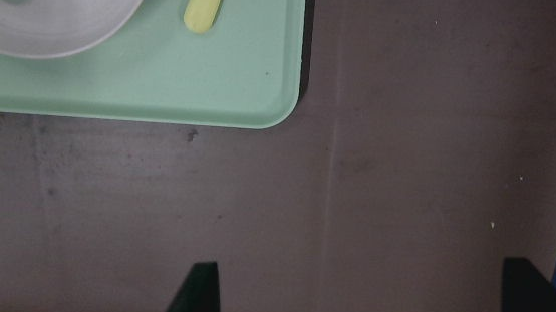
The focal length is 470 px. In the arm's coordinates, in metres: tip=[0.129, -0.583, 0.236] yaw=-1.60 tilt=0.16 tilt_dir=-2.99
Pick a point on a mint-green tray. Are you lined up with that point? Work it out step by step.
Mint-green tray: at (233, 76)
Where the gripper would land: (330, 100)
Error right in the image ≈ -0.079 m
Error up in the image ≈ 0.024 m
Image right, in the arm's axes = (cos(yaw), sin(yaw)) = (cos(-1.60), sin(-1.60)) = (-0.029, -1.000)
Image up, in the arm's axes = (-sin(yaw), cos(yaw)) = (1.000, -0.029)
Move = error right × image right + error up × image up = -0.079 × (-0.029, -1.000) + 0.024 × (1.000, -0.029) = (0.026, 0.078) m
Goal = tip + move = (0.129, -0.583) + (0.026, 0.078) = (0.155, -0.505) m
Distance to move = √(0.026² + 0.078²) = 0.082 m
Lined up (within 0.02 m)? 0.082 ≥ 0.02, so no
